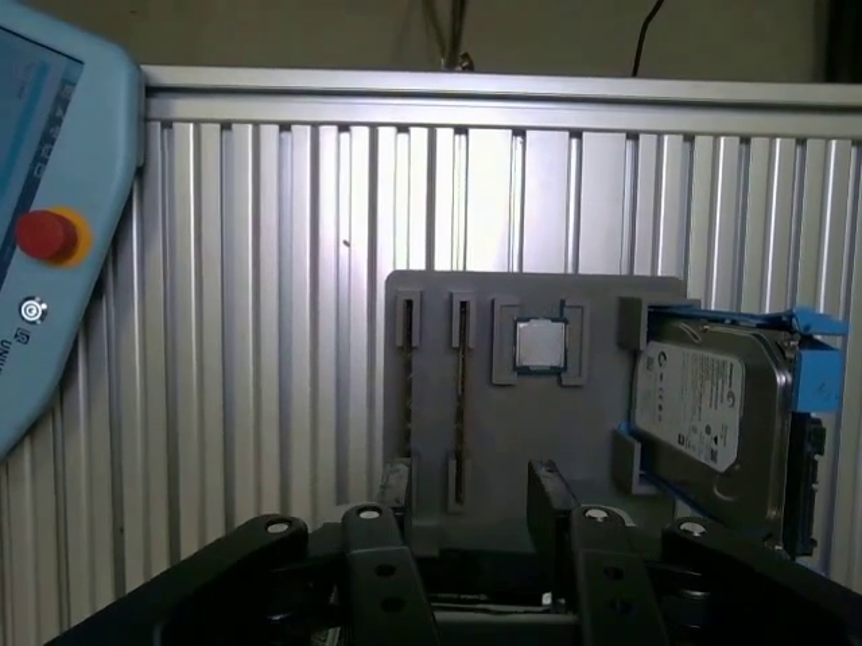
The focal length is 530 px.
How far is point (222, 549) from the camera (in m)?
0.10
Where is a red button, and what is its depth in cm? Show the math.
Position in the image: (46, 236)
Opposite edges: (47, 210), (47, 260)
Size in pixels = 260 - 210 = 50 px
Real size ≈ 2.9 cm
Depth = focal length · real size / size in pixels = 530 · 2.9 / 50 = 30.7 cm
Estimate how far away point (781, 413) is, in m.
0.23
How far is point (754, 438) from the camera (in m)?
0.24
